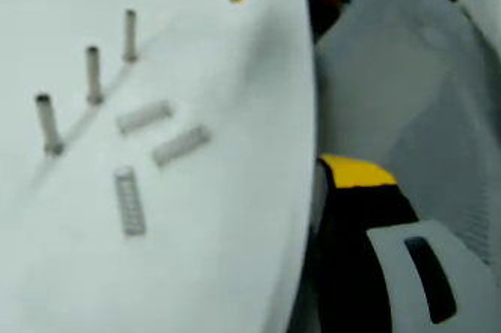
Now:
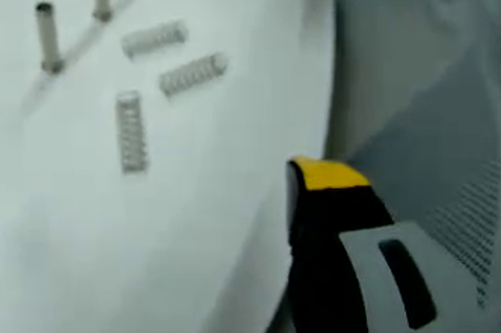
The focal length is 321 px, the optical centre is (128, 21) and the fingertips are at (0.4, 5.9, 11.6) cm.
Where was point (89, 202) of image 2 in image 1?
[96, 264]
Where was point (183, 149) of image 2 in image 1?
[178, 213]
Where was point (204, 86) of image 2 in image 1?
[193, 154]
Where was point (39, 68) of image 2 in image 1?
[43, 151]
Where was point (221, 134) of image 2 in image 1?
[211, 196]
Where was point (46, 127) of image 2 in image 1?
[52, 202]
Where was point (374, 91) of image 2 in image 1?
[363, 134]
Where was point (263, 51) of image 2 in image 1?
[245, 117]
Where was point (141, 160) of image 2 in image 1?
[140, 225]
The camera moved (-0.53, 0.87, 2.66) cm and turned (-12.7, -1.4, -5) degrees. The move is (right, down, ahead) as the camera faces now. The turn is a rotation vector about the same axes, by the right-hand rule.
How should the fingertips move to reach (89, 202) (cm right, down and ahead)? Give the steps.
Same point in image 1: (96, 264)
Lens distortion: too large to triangulate
Depth ≈ 15.9 cm
Right of the camera ≈ -2.2 cm
Down from the camera ≈ 10.2 cm
From the fingertips = (right, down, depth) − fingertips = (-2.2, 10.2, 15.9) − (0.4, 5.9, 11.6) = (-2.6, 4.3, 4.3) cm
If I closed now, would that point be between the fingertips? no
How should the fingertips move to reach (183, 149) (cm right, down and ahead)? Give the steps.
Same point in image 1: (178, 213)
Lens distortion: too large to triangulate
Depth ≈ 18.9 cm
Right of the camera ≈ 3.4 cm
Down from the camera ≈ 8.1 cm
From the fingertips = (right, down, depth) − fingertips = (3.4, 8.1, 18.9) − (0.4, 5.9, 11.6) = (3.0, 2.2, 7.3) cm
If I closed now, would that point be between the fingertips? no
